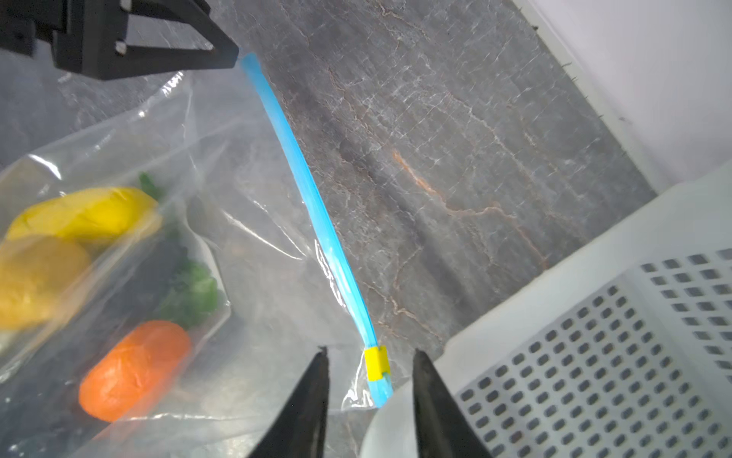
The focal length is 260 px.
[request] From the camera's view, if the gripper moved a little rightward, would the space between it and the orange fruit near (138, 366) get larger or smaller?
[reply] larger
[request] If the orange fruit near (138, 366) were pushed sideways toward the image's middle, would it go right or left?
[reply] right
